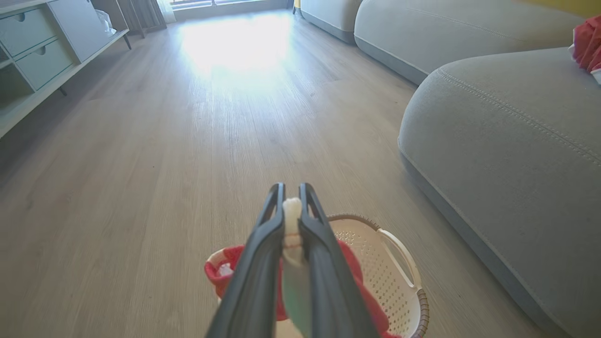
nearest to cam (the spot at pixel 485,203|the spot at pixel 206,163): spot at pixel 485,203
depth of the spot at pixel 77,222 (millimetres): 675
which nearer the spot at pixel 100,208 or the spot at pixel 537,320: spot at pixel 537,320
